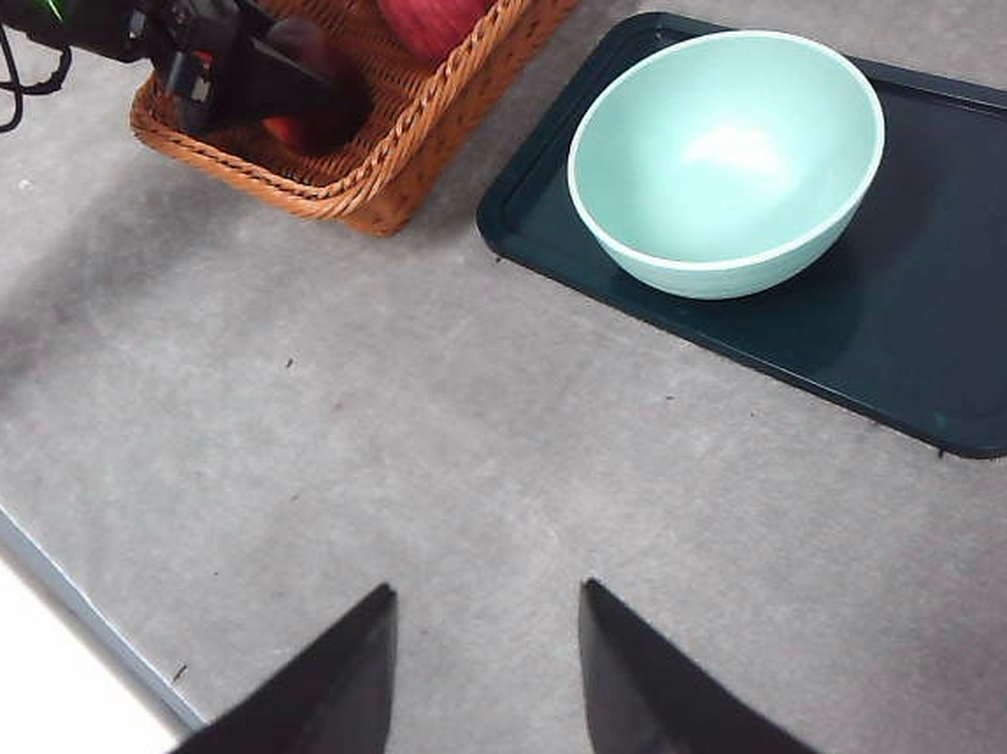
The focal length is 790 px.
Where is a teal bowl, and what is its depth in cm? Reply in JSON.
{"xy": [725, 158], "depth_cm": 37.1}
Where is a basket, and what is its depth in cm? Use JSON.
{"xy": [371, 184], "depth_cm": 36.4}
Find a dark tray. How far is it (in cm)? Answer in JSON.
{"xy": [904, 325], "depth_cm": 31.8}
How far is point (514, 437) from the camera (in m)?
0.35
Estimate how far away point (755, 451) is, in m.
0.32
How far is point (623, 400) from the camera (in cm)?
34.6
